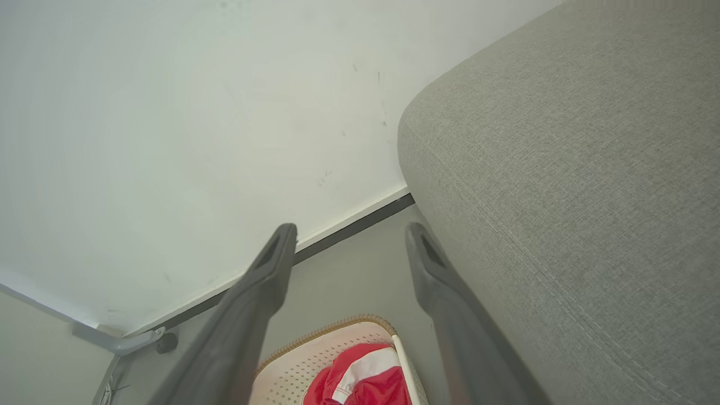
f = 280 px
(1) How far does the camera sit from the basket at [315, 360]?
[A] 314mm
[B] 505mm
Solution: B
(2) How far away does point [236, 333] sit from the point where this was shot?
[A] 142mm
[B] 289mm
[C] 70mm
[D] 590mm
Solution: C
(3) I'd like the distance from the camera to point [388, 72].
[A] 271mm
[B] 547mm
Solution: B
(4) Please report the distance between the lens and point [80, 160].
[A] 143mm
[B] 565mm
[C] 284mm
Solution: B
